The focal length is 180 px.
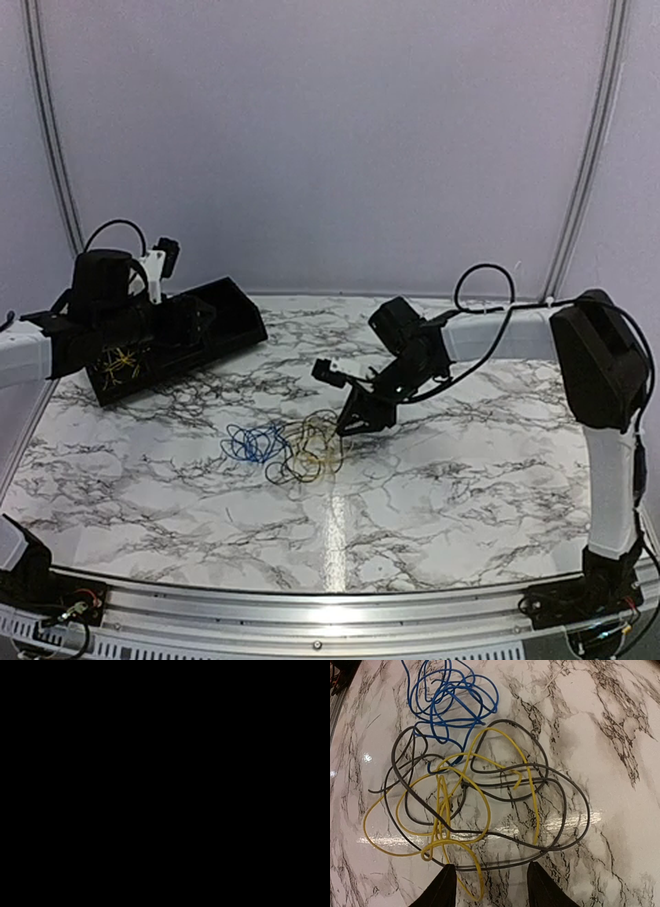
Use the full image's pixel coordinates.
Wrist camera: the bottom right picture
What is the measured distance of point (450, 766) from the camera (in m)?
0.14

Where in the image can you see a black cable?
[565, 805]

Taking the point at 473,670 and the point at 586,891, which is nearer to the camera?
the point at 586,891

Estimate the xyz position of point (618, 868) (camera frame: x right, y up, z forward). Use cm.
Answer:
(9.7, -6.6, 10.0)

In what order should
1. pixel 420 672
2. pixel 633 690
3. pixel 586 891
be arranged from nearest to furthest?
pixel 586 891, pixel 633 690, pixel 420 672

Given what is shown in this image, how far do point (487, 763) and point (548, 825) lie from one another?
0.07 m

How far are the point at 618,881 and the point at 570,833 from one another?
0.06 m

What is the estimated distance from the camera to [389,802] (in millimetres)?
155

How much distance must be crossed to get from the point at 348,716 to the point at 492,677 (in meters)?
0.25

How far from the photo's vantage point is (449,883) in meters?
0.07

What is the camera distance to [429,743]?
159mm

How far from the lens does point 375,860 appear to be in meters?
0.14

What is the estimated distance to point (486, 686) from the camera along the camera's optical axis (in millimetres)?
161

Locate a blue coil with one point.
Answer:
(454, 696)

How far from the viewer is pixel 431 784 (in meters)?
0.15

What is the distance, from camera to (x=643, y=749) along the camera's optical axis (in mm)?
113

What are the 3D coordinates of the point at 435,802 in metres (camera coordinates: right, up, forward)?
(-0.047, -0.017, 0.143)

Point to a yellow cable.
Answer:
(440, 815)

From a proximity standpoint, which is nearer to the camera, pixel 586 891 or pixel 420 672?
pixel 586 891

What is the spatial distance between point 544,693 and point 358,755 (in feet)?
0.75
